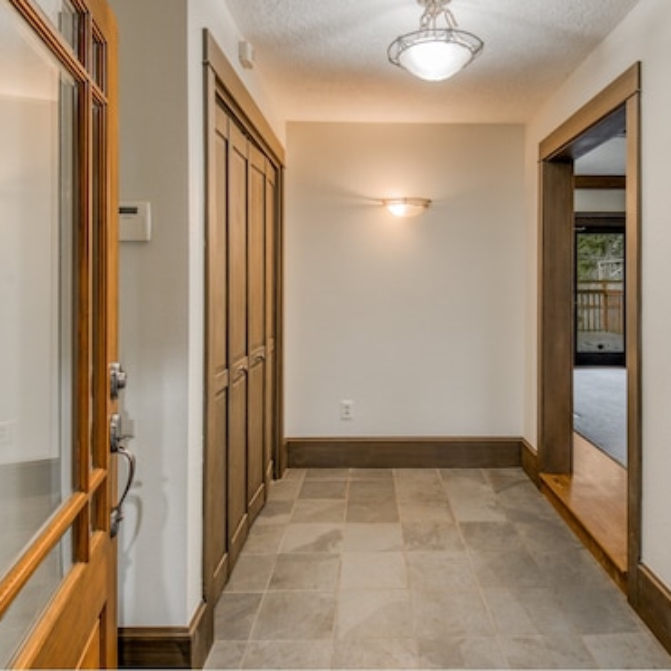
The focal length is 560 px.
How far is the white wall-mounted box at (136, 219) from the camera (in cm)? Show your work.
Edges: (134, 201), (134, 242)
Real span ~ 13.9 cm
Span in pixels = 242 - 201 = 41 px
Depth = focal length * real span / span in pixels = 560 * 13.9 / 41 = 189.9 cm
